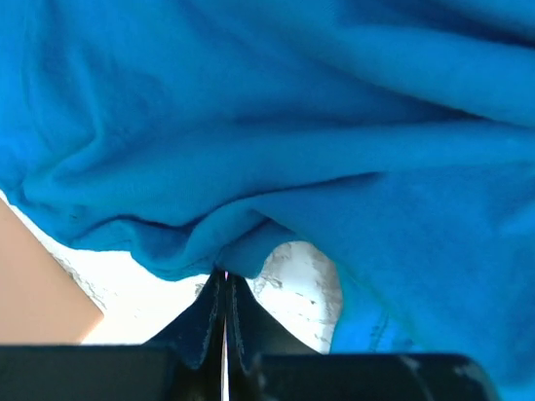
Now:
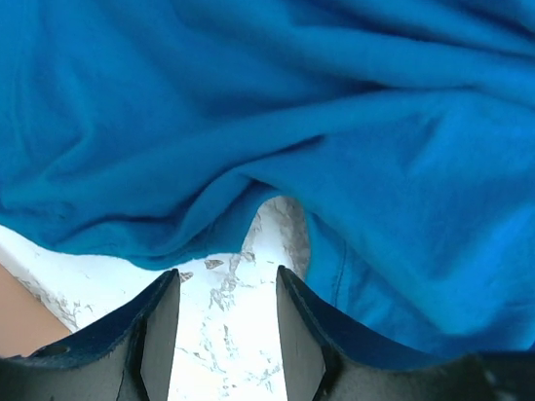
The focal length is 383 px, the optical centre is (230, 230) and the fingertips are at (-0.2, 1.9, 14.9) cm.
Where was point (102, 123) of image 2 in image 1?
[114, 124]
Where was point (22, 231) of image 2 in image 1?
[40, 225]
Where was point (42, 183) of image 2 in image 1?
[50, 184]
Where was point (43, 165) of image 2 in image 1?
[56, 162]
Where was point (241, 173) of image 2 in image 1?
[253, 208]
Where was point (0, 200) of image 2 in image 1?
[23, 191]
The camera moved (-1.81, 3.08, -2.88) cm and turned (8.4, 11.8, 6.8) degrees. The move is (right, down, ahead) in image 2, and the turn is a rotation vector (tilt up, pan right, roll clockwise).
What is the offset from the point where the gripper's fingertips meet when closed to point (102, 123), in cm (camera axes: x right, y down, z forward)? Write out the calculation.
Same point in image 1: (114, 124)
Lens distortion: small
Corrected for the turn = (114, 124) rotated by (-8.4, -11.8, -6.8) degrees = (16, 196)
Shift in x = 16 - 102 = -86 px
Pixels from centre = 16 - 230 = -214 px
Depth = (focal length * move right - pixels from centre * move ahead) / shift = (383 * (-1.81) - (-214) * (-2.88)) / (-86) = (-693.23 - 616.32) / (-86) = -1309.55 / (-86) = 15.2 cm
Right of the camera = (x - centre x) * depth / focal length = (102 - 230) * 15.2 / 383 = -5.1 cm
Down from the camera = (y - centre y) * depth / focal length = (123 - 230) * 15.2 / 383 = -4.2 cm
From the fingertips = (right, down, depth) - fingertips = (-5.1, -4.2, 15.2) - (-0.2, 1.9, 14.9) = (-4.9, -6.1, 0.3) cm
Between the fingers? no
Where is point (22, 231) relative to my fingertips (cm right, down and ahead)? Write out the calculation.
Same point in image 1: (40, 225)
Lens distortion: small
Corrected for the turn = (40, 225) rotated by (-8.4, -11.8, -6.8) degrees = (-70, 316)
Shift in x = -70 - 22 = -92 px
Pixels from centre = -70 - 230 = -300 px
Depth = (focal length * move right - pixels from centre * move ahead) / shift = (383 * (-1.81) - (-300) * (-2.88)) / (-92) = (-693.23 - 864) / (-92) = -1557.23 / (-92) = 16.9 cm
Right of the camera = (x - centre x) * depth / focal length = (22 - 230) * 16.9 / 383 = -9.2 cm
Down from the camera = (y - centre y) * depth / focal length = (231 - 230) * 16.9 / 383 = 0.0 cm
From the fingertips = (right, down, depth) - fingertips = (-9.2, 0.0, 16.9) - (-0.2, 1.9, 14.9) = (-9.0, -1.9, 2.0) cm
Between the fingers? no
